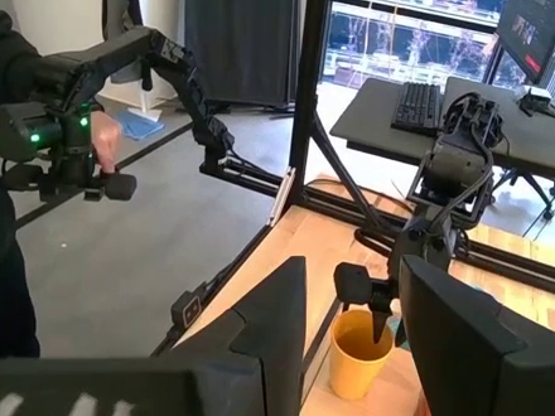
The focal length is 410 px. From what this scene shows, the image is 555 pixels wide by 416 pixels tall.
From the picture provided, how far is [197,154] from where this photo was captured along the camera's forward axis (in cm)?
294.8

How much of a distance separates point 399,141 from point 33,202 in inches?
81.91

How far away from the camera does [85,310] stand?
1.81 meters

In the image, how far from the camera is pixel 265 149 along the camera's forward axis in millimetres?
3094

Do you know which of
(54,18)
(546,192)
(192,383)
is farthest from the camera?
(54,18)

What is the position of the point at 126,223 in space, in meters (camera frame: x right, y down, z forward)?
(-0.803, 0.084, 2.292)

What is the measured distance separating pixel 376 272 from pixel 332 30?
360.3 cm

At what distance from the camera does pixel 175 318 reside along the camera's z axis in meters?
0.71

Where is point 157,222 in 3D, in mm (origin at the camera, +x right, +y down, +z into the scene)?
(-651, 78, 2315)

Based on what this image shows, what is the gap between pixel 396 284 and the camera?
0.48 meters

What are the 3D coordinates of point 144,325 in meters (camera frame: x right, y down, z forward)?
(-0.545, 0.488, 1.760)

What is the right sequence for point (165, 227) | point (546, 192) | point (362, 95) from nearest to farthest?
point (362, 95), point (165, 227), point (546, 192)

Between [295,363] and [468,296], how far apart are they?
38 mm

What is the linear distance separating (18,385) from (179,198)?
8.329 ft

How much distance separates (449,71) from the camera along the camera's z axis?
3579 millimetres

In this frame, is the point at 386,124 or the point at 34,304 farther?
the point at 34,304

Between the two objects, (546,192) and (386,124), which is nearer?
(386,124)

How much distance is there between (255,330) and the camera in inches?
2.58

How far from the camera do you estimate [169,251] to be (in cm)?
213.3

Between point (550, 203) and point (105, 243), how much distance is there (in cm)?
272.8

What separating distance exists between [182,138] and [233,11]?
3.299 feet

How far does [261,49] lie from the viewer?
315.7cm

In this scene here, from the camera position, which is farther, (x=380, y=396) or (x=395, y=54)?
(x=395, y=54)
